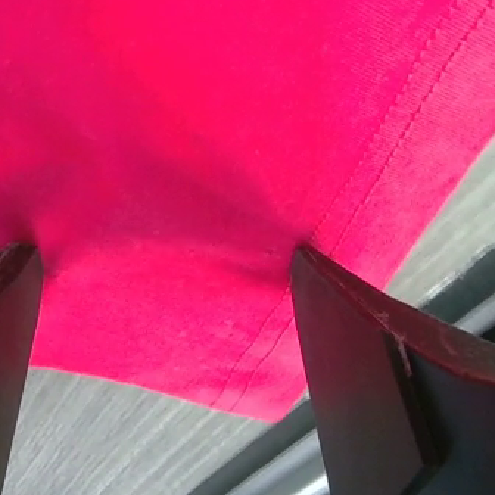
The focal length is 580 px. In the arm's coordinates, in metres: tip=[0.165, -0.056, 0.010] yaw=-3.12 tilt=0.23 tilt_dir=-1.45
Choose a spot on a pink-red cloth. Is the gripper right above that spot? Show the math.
Pink-red cloth: pixel (165, 56)
Where the gripper would land: (165, 255)
Offset right in the image ≈ 0.000 m
Offset up in the image ≈ 0.056 m
Image right, in the arm's axes = (cos(yaw), sin(yaw)) = (cos(-3.12), sin(-3.12)) = (-1.000, -0.022)
Image up, in the arm's axes = (-sin(yaw), cos(yaw)) = (0.022, -1.000)
Move = offset right · image right + offset up · image up = 0.000 · (-1.000, -0.022) + 0.056 · (0.022, -1.000) = (0.001, -0.056) m
New position = tip + move = (0.165, -0.056) + (0.001, -0.056) = (0.166, -0.112) m
Distance to move = √(0.001² + (-0.056)²) = 0.056 m
Lined up (within 0.02 m)? 0.056 ≥ 0.02, so no
